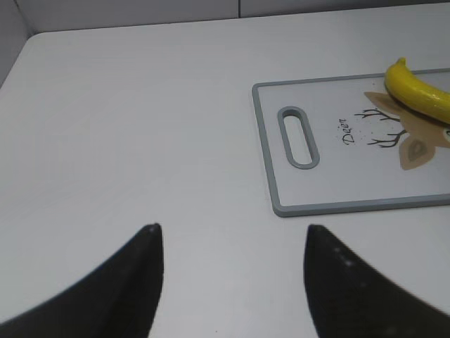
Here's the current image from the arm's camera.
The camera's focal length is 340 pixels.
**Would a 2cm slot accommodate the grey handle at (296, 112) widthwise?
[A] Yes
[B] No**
B

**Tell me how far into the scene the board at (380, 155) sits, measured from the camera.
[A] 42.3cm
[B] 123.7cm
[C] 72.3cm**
A

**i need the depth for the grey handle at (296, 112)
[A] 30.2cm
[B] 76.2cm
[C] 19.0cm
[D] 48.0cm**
D

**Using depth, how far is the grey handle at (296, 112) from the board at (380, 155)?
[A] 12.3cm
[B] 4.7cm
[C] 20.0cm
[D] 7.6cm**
A

